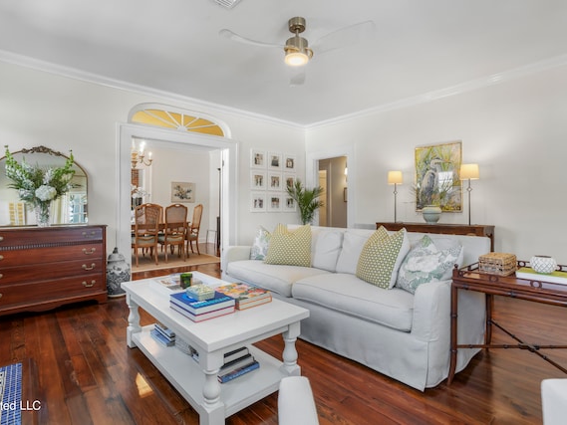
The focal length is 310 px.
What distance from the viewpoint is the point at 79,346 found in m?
2.25

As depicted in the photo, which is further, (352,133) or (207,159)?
(207,159)

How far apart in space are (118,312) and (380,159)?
4069 mm

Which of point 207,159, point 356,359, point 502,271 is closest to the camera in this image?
point 502,271

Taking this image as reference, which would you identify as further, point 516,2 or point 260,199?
point 260,199

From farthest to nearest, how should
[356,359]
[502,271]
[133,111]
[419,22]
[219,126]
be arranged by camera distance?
[219,126] → [133,111] → [419,22] → [356,359] → [502,271]

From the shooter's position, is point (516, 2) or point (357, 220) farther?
point (357, 220)

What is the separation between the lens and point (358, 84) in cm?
386

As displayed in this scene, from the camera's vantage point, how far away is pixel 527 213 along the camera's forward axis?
139 inches

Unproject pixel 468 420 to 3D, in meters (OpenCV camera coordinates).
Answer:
(0.91, 1.03, 1.57)

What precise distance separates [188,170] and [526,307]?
747 centimetres

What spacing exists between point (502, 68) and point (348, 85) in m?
1.65

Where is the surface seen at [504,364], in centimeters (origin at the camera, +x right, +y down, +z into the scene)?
(147, 101, 212)

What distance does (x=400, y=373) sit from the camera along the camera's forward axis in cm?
188

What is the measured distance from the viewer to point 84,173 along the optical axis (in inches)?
137

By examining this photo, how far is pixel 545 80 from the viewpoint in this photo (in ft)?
11.2

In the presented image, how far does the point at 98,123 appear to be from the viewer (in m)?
3.58

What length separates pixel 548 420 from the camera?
732 millimetres

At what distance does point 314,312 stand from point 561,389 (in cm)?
172

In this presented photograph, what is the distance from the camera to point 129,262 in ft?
12.2

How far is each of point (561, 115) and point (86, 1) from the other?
451cm

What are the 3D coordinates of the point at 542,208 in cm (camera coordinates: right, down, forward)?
(279, -4, 345)

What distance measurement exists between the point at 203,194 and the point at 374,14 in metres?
6.91
